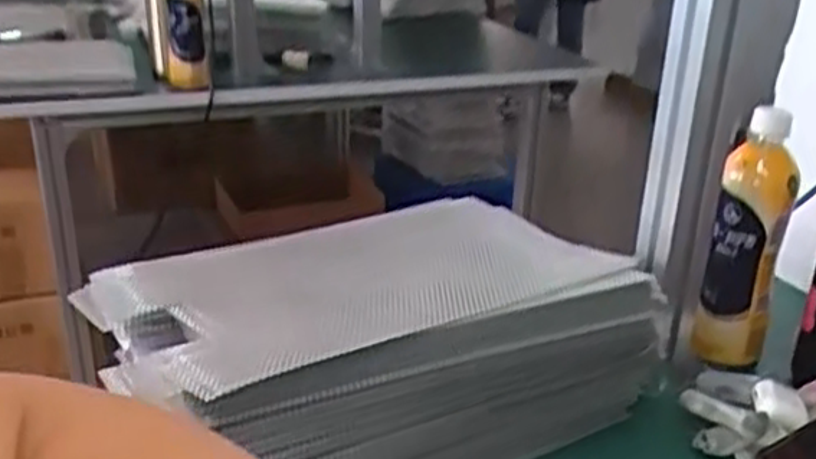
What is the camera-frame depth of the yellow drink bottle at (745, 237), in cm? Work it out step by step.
Edge pixels: (776, 107), (717, 368)
Actual span across the line of sight ≈ 22.9 cm
Span in pixels = √((776 - 717)² + (368 - 107)²) = 268 px
Focal length ≈ 950 px
Depth = focal length × actual span / span in pixels = 950 × 22.9 / 268 = 81.2 cm
